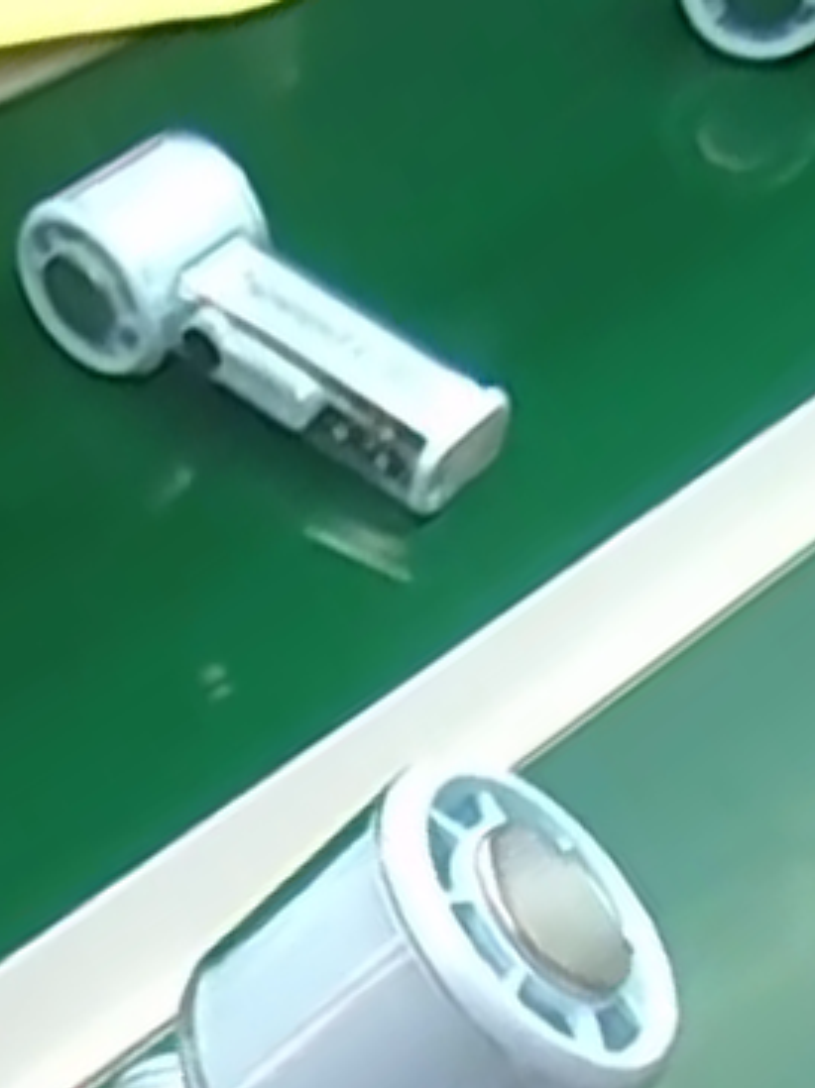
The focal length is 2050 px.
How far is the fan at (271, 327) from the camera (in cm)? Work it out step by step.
Edges: (65, 187), (441, 508)
Actual size ≈ 14.8 cm
Size in pixels = √((441 - 65)² + (508 - 187)²) = 494 px
Distance = focal length · actual size / size in pixels = 2050 · 14.8 / 494 = 61.4 cm
